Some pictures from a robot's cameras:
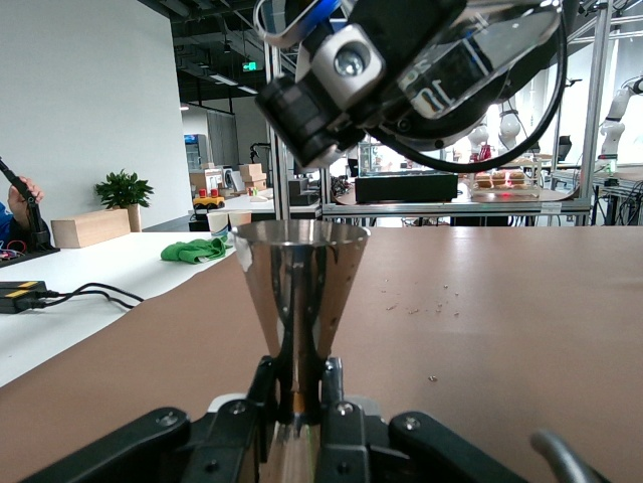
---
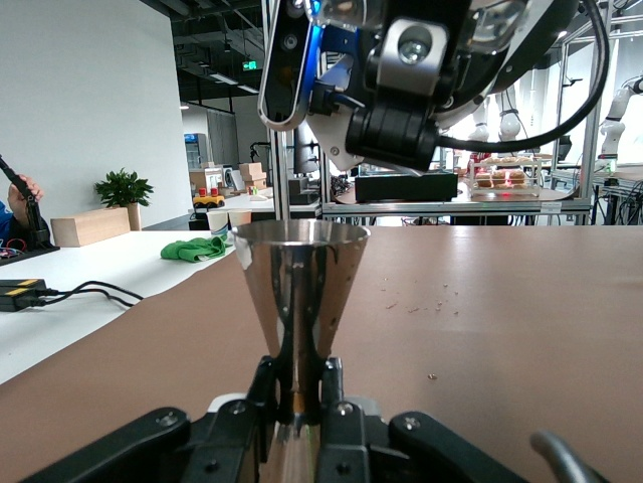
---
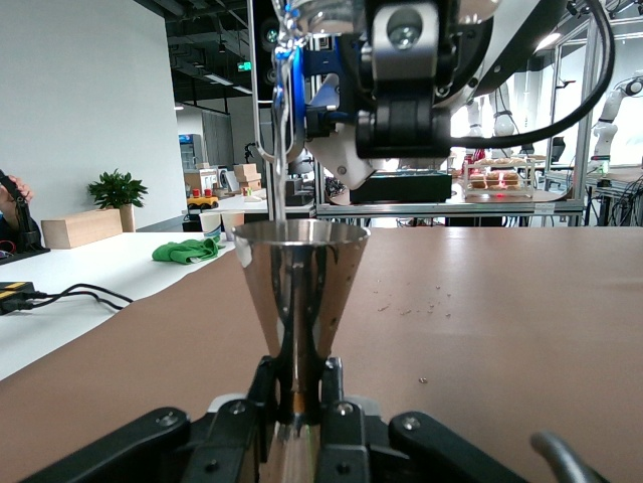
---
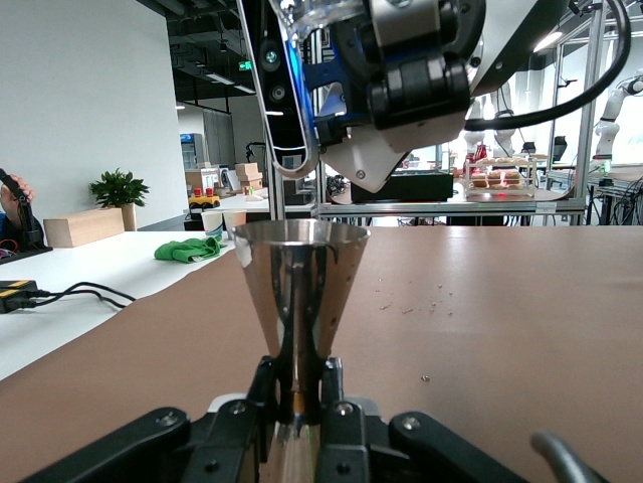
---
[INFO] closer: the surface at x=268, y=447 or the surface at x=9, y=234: The surface at x=268, y=447
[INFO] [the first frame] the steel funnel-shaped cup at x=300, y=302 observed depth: 12 cm
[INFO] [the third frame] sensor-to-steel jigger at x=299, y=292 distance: 12 cm
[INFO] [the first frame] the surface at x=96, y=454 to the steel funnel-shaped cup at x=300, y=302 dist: 6 cm
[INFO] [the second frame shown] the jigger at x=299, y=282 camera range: 12 cm
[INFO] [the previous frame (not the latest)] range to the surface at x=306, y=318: 13 cm
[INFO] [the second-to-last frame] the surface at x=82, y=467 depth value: 9 cm
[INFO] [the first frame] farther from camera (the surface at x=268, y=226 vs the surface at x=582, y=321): The surface at x=582, y=321
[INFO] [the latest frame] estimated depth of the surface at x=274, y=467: 14 cm
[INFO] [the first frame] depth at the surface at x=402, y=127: 25 cm
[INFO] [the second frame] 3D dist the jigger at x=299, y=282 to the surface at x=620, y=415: 38 cm
